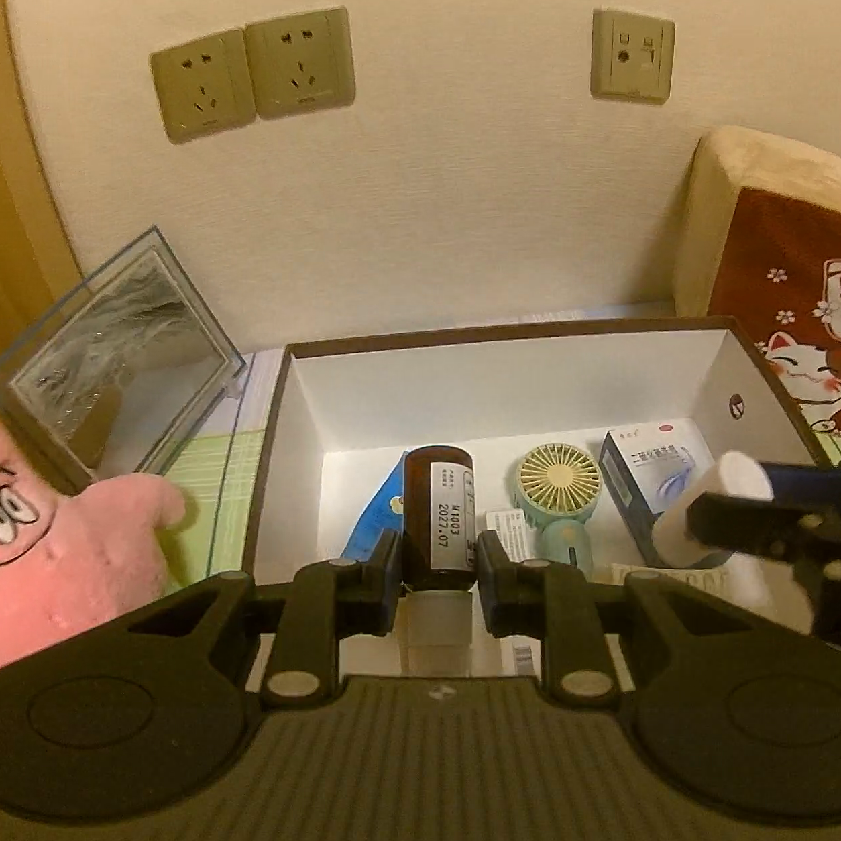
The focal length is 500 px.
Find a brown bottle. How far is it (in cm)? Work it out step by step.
Position in the image: (437, 497)
Opposite edges: (404, 518), (475, 518)
Apparent span = 475 − 404 = 71 px
Actual span ≈ 2.2 cm
Distance = focal length × actual span ÷ apparent span = 500 × 2.2 ÷ 71 = 15.5 cm
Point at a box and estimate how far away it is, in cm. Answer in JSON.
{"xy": [493, 391], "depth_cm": 37.4}
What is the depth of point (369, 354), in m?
0.34
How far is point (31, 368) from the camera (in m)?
0.28
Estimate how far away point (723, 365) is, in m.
0.36
